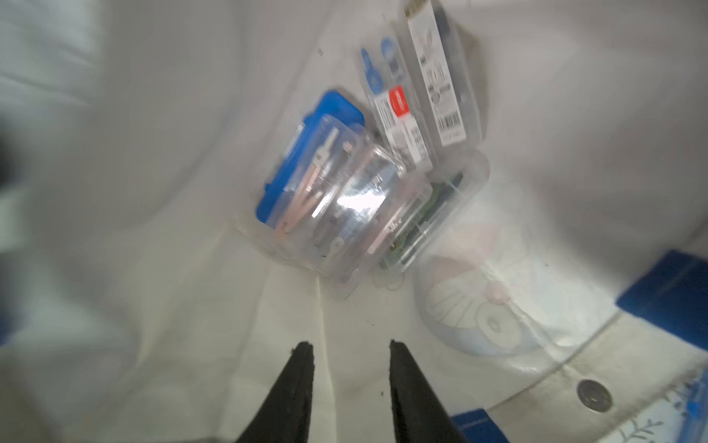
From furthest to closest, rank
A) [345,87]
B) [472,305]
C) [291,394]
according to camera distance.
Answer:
1. [345,87]
2. [472,305]
3. [291,394]

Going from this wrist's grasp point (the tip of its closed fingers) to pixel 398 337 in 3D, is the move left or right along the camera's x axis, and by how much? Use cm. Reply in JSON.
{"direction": "right", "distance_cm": 3.9}

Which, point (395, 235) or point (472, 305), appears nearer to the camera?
point (472, 305)

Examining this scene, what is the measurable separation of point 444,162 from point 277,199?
169mm

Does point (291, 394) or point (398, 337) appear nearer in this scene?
point (291, 394)

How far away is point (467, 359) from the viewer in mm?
177

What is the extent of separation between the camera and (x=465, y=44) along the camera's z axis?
0.617ft

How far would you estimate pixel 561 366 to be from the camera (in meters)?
0.149

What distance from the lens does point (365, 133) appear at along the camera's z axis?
0.758 feet

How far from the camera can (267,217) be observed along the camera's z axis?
0.890 ft

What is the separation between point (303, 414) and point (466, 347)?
144 millimetres

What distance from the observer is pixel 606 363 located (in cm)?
13.5

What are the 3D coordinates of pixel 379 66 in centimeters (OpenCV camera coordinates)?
(2.4, -12.2, 21.4)

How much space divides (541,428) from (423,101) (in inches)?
8.54

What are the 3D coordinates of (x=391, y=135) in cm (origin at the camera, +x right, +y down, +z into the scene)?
(3.7, -7.1, 22.7)

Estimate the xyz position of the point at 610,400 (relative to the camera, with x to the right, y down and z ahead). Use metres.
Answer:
(0.135, 0.089, 0.128)

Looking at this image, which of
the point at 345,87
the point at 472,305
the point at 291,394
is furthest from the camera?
the point at 345,87

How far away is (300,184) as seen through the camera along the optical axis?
0.827 feet

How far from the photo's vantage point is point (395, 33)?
8.02 inches

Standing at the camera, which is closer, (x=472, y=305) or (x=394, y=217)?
(x=472, y=305)

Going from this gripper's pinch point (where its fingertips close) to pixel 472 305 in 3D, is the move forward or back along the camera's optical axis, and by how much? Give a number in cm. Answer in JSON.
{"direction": "forward", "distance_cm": 9.9}

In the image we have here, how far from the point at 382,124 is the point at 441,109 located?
0.167 feet

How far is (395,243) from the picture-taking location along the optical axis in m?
0.241

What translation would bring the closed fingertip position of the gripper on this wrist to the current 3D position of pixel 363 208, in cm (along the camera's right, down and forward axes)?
(1.2, -6.0, 15.0)

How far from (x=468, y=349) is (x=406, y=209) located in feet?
0.378

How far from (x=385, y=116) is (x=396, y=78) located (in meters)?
0.029

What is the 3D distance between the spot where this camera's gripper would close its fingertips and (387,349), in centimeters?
12.0
